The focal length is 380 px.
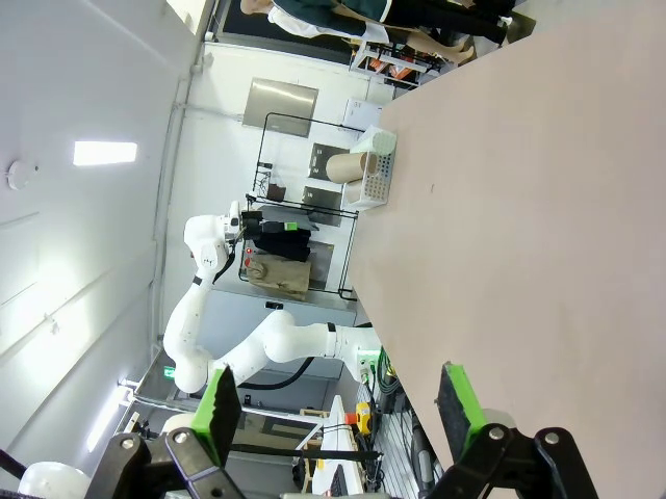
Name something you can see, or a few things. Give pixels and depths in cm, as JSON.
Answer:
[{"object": "bench", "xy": [541, 230], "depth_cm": 36.3}, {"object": "basket", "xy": [377, 175], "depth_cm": 96.5}]

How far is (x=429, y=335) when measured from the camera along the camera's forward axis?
60.0 centimetres

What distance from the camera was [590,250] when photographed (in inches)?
11.34

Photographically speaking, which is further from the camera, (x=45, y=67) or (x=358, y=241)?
(x=45, y=67)

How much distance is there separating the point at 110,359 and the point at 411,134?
3347 millimetres

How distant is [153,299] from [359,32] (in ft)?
11.834

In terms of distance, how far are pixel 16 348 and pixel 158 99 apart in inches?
96.68

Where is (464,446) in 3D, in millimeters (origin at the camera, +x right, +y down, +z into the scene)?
(38, 54, 98)

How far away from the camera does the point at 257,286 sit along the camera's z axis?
14.060ft

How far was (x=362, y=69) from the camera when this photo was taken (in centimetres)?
338.9

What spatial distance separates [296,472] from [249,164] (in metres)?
3.137

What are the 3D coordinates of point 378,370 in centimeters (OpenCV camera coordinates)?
(13.0, 32.6, 111.4)

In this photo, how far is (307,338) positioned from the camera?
112.5cm

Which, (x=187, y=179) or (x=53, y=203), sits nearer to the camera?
(x=53, y=203)

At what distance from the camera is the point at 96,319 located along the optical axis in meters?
2.625

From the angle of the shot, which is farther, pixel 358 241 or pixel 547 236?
pixel 358 241

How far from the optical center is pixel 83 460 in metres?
2.408

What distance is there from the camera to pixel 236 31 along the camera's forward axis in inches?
139.37
